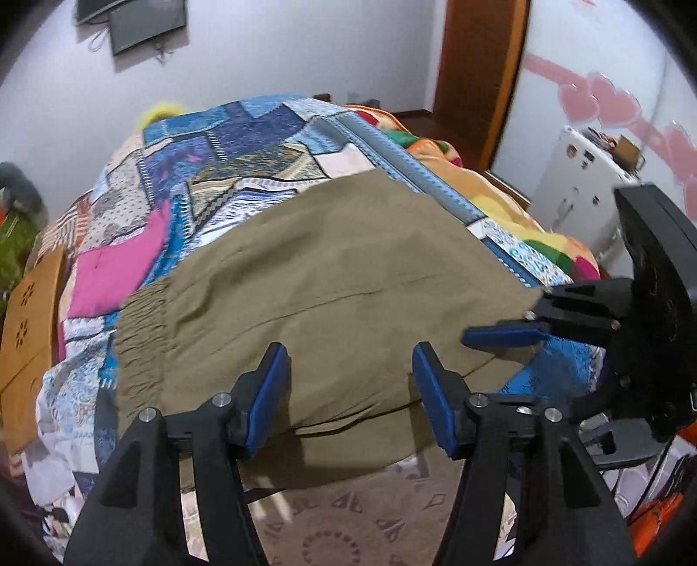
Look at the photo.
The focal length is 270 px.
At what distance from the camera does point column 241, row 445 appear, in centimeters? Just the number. 6.1
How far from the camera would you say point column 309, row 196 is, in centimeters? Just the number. 28.1
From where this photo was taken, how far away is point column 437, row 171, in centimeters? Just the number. 43.8
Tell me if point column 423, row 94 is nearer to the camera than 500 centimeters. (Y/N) Y.
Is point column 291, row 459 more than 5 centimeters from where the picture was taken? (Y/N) Y.
